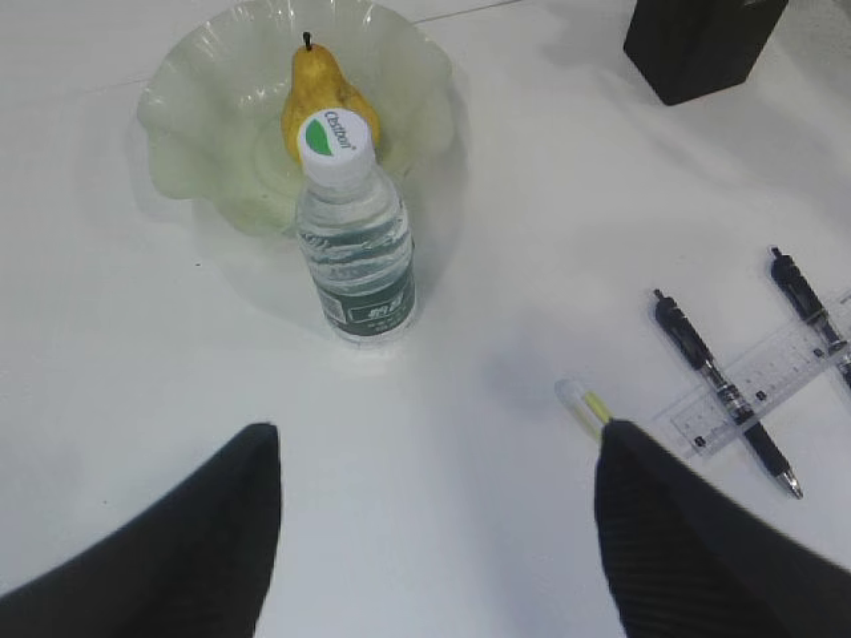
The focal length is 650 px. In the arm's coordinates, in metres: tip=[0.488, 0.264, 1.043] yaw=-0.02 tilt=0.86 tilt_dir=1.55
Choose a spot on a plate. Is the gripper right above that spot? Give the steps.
Plate: pixel (186, 128)
Spot straight below the gripper: (427, 589)
Error right in the image ≈ -0.175 m
Error up in the image ≈ 0.296 m
Image right, in the arm's axes = (cos(yaw), sin(yaw)) = (cos(-0.02), sin(-0.02)) = (1.000, -0.020)
Image up, in the arm's axes = (-sin(yaw), cos(yaw)) = (0.020, 1.000)
Move = error right × image right + error up × image up = -0.175 × (1.000, -0.020) + 0.296 × (0.020, 1.000) = (-0.169, 0.299) m
New position = tip + move = (0.488, 0.264) + (-0.169, 0.299) = (0.319, 0.563) m
Length of the move = √((-0.169)² + 0.299²) = 0.343 m
Lined up (within 0.02 m)? 0.343 ≥ 0.02, so no
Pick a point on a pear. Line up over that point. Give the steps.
Pear: pixel (323, 96)
Spot straight below the gripper: (427, 589)
Error right in the image ≈ -0.073 m
Error up in the image ≈ 0.293 m
Image right, in the arm's axes = (cos(yaw), sin(yaw)) = (cos(-0.02), sin(-0.02)) = (1.000, -0.020)
Image up, in the arm's axes = (-sin(yaw), cos(yaw)) = (0.020, 1.000)
Move = error right × image right + error up × image up = -0.073 × (1.000, -0.020) + 0.293 × (0.020, 1.000) = (-0.067, 0.294) m
New position = tip + move = (0.488, 0.264) + (-0.067, 0.294) = (0.421, 0.558) m
Length of the move = √((-0.067)² + 0.294²) = 0.302 m
Lined up to begin with (within 0.02 m)? 0.302 ≥ 0.02, so no
